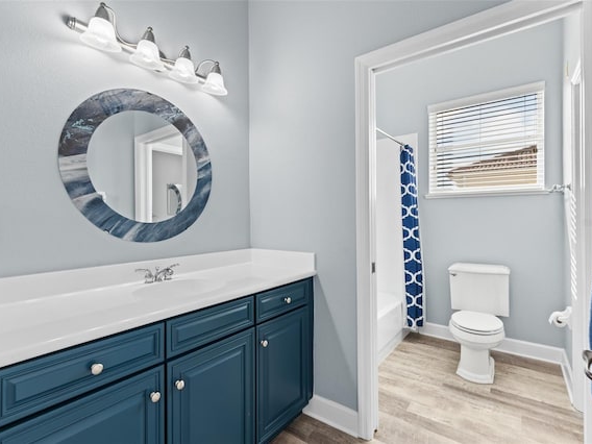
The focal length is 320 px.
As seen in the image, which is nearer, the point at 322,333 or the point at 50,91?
the point at 50,91

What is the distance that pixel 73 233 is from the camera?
141cm

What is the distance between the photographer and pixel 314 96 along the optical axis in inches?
76.8

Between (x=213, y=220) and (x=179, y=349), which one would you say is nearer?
(x=179, y=349)

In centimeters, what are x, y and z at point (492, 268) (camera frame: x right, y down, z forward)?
(163, 39, 271)

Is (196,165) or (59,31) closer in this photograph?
(59,31)

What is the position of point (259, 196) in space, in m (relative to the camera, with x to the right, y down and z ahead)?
(-0.26, -0.18, 2.24)

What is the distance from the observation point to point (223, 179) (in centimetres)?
210

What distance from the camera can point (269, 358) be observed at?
5.33 feet

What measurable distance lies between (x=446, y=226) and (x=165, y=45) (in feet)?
8.75

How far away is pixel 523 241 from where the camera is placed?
2.66 metres

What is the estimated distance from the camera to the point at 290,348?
1772mm

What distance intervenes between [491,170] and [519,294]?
107cm

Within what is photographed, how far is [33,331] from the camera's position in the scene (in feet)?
3.04

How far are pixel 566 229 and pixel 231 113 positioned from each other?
2.52 meters

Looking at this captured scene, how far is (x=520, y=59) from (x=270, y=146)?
2.22 meters

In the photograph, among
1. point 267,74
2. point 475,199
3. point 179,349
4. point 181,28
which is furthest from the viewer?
point 475,199

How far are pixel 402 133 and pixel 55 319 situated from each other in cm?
314

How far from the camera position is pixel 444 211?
3.02 metres

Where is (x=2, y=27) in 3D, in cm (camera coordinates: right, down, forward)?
(-115, -76, 121)

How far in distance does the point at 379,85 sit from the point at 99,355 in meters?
3.33

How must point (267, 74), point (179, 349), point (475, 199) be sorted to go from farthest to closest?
1. point (475, 199)
2. point (267, 74)
3. point (179, 349)

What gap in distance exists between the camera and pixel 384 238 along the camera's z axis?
3137 millimetres
